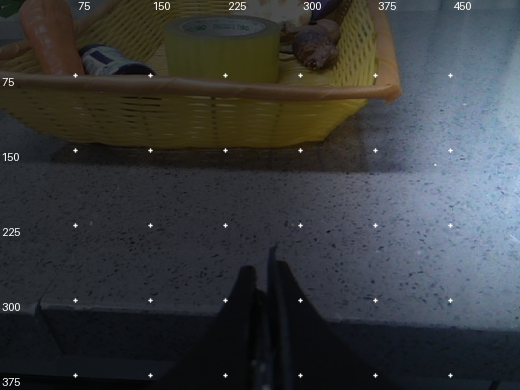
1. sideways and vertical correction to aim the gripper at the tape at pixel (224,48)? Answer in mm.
34 mm to the left; 60 mm up
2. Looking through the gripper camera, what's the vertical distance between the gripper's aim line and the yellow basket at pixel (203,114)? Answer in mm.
25 mm up
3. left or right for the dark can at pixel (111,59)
Left
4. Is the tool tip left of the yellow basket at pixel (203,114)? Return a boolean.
False
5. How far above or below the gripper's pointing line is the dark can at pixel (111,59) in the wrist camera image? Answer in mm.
53 mm up
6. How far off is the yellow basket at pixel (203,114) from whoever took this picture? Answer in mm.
252 mm
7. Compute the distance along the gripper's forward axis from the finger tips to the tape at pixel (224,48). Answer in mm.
263 mm
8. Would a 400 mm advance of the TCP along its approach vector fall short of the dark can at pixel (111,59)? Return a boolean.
False
